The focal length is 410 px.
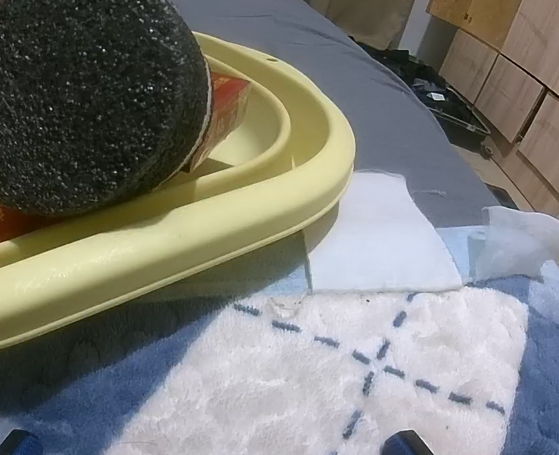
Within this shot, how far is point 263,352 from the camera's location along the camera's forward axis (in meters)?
0.128

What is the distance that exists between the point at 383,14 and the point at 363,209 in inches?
73.39

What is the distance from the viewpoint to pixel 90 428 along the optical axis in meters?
0.097

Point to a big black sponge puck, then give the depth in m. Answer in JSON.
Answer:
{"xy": [77, 97], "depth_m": 0.082}

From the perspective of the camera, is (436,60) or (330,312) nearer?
(330,312)

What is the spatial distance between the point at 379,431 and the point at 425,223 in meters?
0.115

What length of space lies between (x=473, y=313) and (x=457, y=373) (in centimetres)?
3.4

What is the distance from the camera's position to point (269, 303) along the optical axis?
0.142 m

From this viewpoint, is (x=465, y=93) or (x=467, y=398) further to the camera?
(x=465, y=93)

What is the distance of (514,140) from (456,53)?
55.6 centimetres

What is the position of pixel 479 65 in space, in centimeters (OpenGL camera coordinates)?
(94.4, 80.1, -166.8)

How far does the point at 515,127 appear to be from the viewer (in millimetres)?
1525

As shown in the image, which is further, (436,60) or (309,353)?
(436,60)

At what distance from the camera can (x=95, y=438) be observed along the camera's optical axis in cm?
9.5

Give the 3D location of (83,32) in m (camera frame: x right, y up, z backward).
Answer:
(-0.040, 0.046, -0.076)

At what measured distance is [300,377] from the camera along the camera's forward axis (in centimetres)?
12.5

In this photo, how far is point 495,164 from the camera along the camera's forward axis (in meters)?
1.642

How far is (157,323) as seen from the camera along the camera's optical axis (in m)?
0.127

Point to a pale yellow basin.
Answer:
(90, 289)
